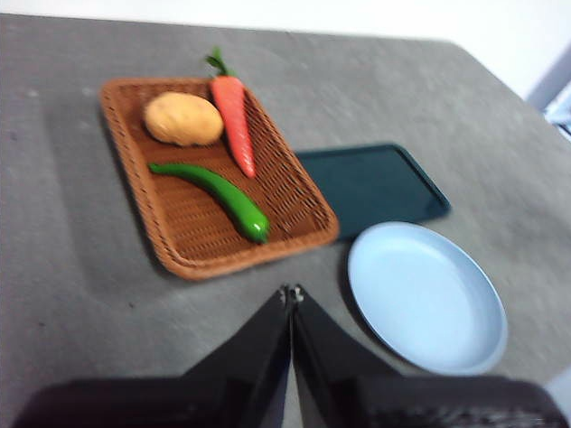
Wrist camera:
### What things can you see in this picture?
Basket, carrot, green pepper, potato-like item, plate, dark tray, gripper

### Measure the point at <217, 190> to the brown wicker basket at <294, 183>, straight line.
8.9 centimeters

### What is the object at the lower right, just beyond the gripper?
A pale blue plate

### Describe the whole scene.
A brown woven basket holding some play-food vegetables sits on a grey surface. A dark rectangular tray and a pale blue round plate lie to its right. The black jaws of a gripper reach in from the bottom edge.

### What's the distance to the point at <217, 190> from the camera position?
46.1 centimeters

### Which is the closer of the two, the spot at pixel <326, 25> or the brown wicker basket at <294, 183>?
the brown wicker basket at <294, 183>

